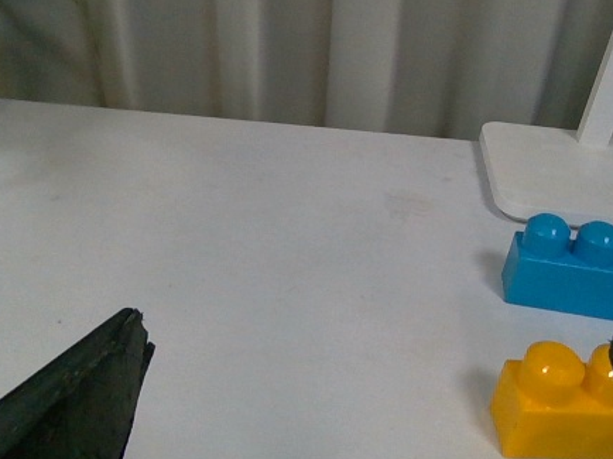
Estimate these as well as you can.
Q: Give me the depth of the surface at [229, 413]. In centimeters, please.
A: 30.3 cm
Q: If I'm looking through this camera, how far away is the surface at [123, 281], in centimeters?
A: 39.3 cm
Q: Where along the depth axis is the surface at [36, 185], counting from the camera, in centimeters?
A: 49.3 cm
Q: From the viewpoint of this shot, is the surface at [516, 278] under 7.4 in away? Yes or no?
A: No
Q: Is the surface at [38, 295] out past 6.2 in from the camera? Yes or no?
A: Yes
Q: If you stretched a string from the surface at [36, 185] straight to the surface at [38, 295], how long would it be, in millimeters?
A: 153 mm
